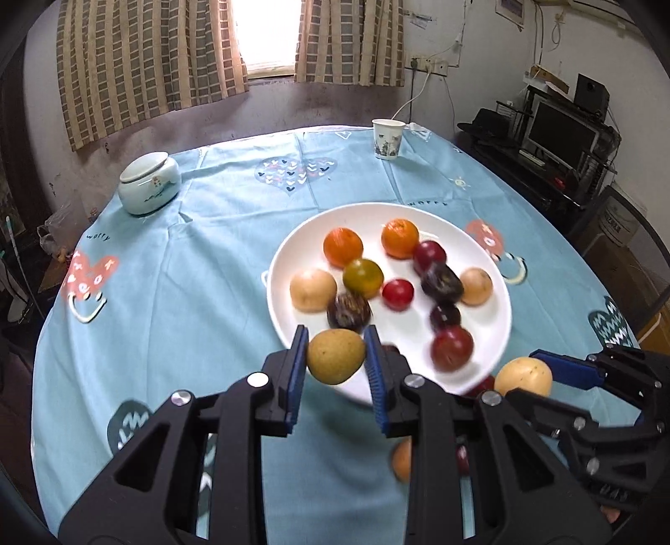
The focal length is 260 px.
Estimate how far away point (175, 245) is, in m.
0.32
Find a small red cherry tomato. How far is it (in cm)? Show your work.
Location: (396, 292)
Edges: (397, 278), (397, 311)
Span in pixels = 311 - 278 = 33 px
Real span: about 3.2 cm
Distance = focal length * real span / span in pixels = 260 * 3.2 / 33 = 25.2 cm
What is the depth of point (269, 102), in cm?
90.4
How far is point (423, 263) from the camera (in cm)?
26.7
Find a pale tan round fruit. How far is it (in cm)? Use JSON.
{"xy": [336, 352], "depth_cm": 10.2}
